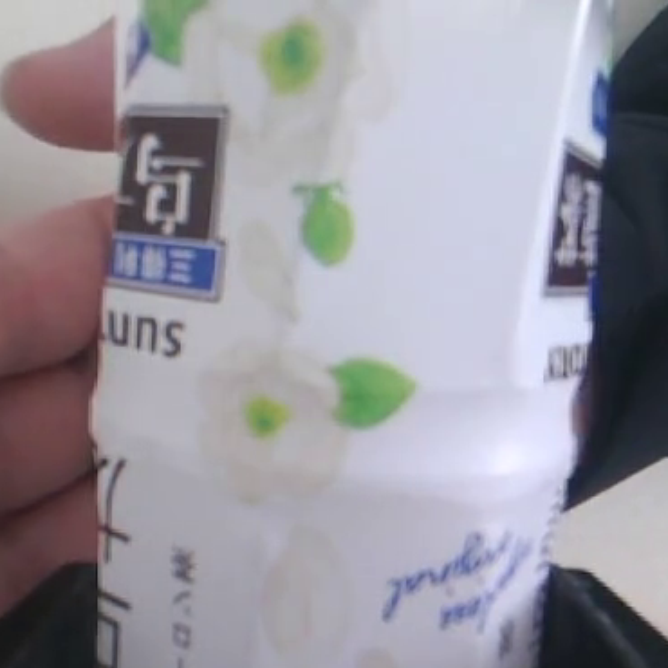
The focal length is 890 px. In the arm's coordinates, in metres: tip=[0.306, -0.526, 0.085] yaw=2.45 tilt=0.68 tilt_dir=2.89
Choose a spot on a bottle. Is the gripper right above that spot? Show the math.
Bottle: at (347, 320)
Spot straight below the gripper: (338, 629)
Error right in the picture ≈ -0.019 m
Error up in the picture ≈ 0.042 m
Picture right, in the arm's axes = (cos(yaw), sin(yaw)) = (cos(2.45), sin(2.45)) = (-0.770, 0.638)
Picture up, in the arm's axes = (-sin(yaw), cos(yaw)) = (-0.638, -0.770)
Move = error right · picture right + error up · picture up = -0.019 · (-0.770, 0.638) + 0.042 · (-0.638, -0.770) = (-0.012, -0.044) m
Goal = tip + move = (0.306, -0.526) + (-0.012, -0.044) = (0.294, -0.570) m
Length of the move = √((-0.012)² + (-0.044)²) = 0.046 m
Lined up (within 0.02 m)? 0.046 ≥ 0.02, so no
